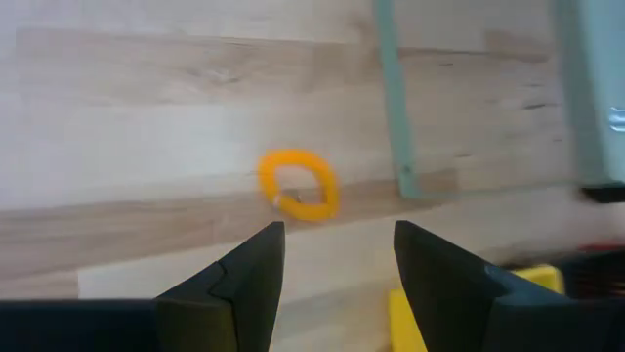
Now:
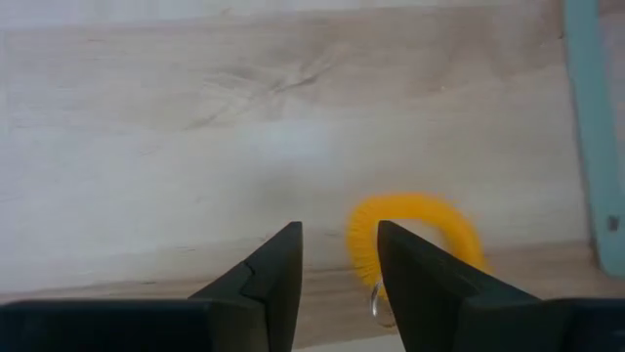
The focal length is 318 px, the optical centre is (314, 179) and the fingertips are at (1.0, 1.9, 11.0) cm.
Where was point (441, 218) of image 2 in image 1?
[314, 166]
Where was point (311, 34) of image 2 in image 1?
[237, 52]
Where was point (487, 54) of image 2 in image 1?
[339, 72]
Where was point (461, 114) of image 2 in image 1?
[323, 106]
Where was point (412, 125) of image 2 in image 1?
[296, 111]
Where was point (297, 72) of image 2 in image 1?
[227, 74]
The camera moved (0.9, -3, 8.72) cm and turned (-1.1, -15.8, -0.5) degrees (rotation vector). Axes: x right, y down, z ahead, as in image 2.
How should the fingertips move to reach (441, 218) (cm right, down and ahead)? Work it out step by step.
Same point in image 1: (314, 166)
Lens distortion: small
Without the rotation = (314, 166) rotated by (1.1, 15.8, 0.5) degrees = (404, 160)
Parallax in y = 160 − 218 = -58 px
Pixels from centre = 160 − 179 = -19 px
Depth = (focal length × move down − pixels from centre × move ahead) ÷ parallax = (318 × (-3) − (-19) × 8.72) ÷ (-58) = (-954 − (-165.68)) ÷ (-58) = -788.32 ÷ (-58) = 13.6 cm
Right of the camera = (x − centre x) × depth ÷ focal length = (441 − 314) × 13.6 ÷ 318 = 5.4 cm
Down from the camera = (y − centre y) × depth ÷ focal length = (218 − 179) × 13.6 ÷ 318 = 1.7 cm
From the fingertips = (right, down, depth) − fingertips = (5.4, 1.7, 13.6) − (1.0, 1.9, 11.0) = (4.4, -0.2, 2.6) cm
Would the fingertips close on that exact spot? no
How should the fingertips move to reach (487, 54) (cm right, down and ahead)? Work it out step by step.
Same point in image 1: (339, 72)
Lens distortion: small
Without the rotation = (339, 72) rotated by (1.1, 15.8, 0.5) degrees = (433, 59)
Parallax in x = 433 − 487 = -54 px
Pixels from centre = 433 − 314 = 119 px
Depth = (focal length × move right − pixels from centre × move ahead) ÷ parallax = (318 × 0.9 − 119 × 8.72) ÷ (-54) = (286.2 − 1037.68) ÷ (-54) = -751.48 ÷ (-54) = 13.9 cm
Right of the camera = (x − centre x) × depth ÷ focal length = (487 − 314) × 13.9 ÷ 318 = 7.6 cm
Down from the camera = (y − centre y) × depth ÷ focal length = (54 − 179) × 13.9 ÷ 318 = -5.5 cm
From the fingertips = (right, down, depth) − fingertips = (7.6, -5.5, 13.9) − (1.0, 1.9, 11.0) = (6.6, -7.4, 2.9) cm
Would the fingertips close on that exact spot? no
